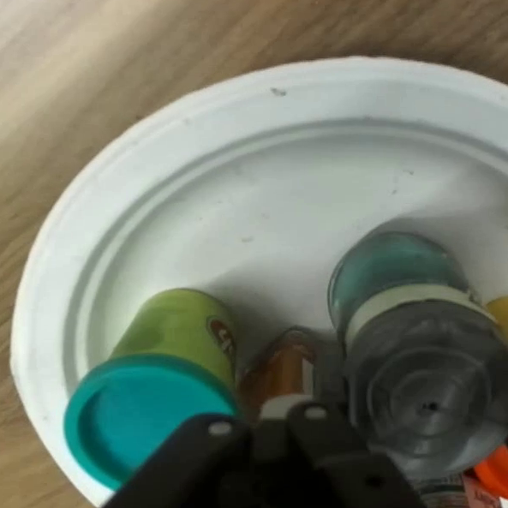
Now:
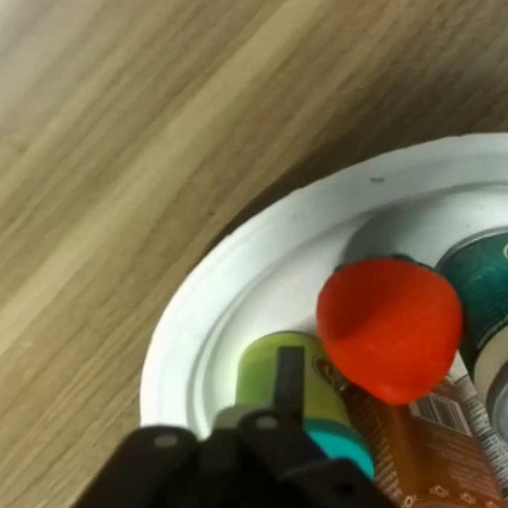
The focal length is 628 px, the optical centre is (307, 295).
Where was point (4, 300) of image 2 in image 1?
out of view
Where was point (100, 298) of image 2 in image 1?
[6, 194]
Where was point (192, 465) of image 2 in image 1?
on the gripper
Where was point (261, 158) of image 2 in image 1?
[201, 62]
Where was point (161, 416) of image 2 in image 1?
[41, 339]
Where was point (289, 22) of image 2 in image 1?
out of view
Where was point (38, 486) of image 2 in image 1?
out of view
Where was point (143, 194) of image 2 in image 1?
[70, 77]
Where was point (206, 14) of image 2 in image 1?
out of view
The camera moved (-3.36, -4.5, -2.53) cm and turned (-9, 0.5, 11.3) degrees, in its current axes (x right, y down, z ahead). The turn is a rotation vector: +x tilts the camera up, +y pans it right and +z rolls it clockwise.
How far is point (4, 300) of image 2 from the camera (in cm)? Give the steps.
Match in image 1: out of view, so can't triangulate
Estimated depth ~ 21.6 cm
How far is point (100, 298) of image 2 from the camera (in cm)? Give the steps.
Match in image 1: (6, 194)
Lens distortion: small
With the camera's turn undone = (6, 194) rotated by (9, -0.5, -11.3) degrees = (-35, 154)
Disparity in y = 154 - 298 = -144 px
Pixels from centre = 154 - 295 = -141 px
Depth = (focal length * move down - pixels from centre * move ahead) / disparity = (628 * (-4.5) - (-141) * (-2.53)) / (-144) = (-2826 - 356.73) / (-144) = -3182.73 / (-144) = 22.1 cm
